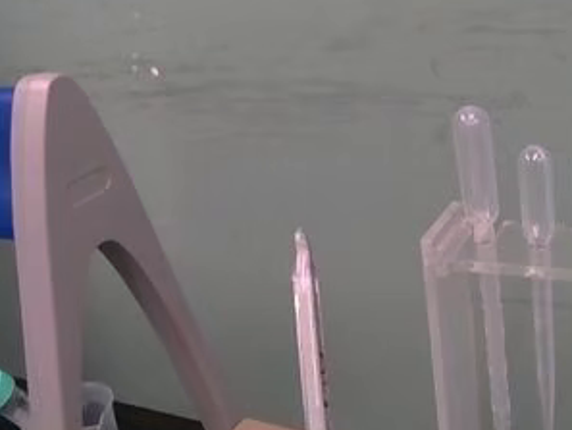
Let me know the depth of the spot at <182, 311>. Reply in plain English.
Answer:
It's 41.2 cm away.
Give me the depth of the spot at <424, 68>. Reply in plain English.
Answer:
Close to 62.9 cm.
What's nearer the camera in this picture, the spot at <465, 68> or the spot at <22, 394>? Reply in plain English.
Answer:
The spot at <22, 394> is the nearer one.
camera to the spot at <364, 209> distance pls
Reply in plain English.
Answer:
Its depth is about 71.1 cm.
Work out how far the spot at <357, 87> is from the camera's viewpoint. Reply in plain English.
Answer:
66.7 cm or so.
